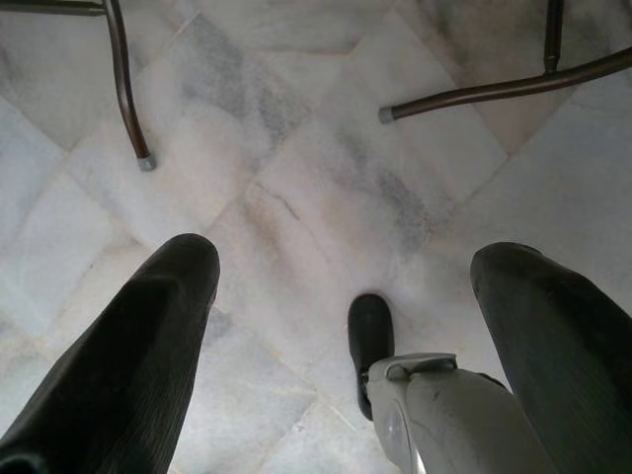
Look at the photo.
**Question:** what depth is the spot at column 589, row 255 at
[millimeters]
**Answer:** 627 millimeters

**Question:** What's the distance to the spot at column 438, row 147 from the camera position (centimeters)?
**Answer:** 64.3 centimeters

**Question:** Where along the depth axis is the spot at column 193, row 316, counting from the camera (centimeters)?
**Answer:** 8.1 centimeters

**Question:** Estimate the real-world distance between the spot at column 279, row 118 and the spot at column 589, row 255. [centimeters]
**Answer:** 53.5 centimeters

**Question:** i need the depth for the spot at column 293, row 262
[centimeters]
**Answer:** 64.3 centimeters

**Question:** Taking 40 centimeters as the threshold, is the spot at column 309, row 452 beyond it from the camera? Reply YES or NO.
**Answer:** YES

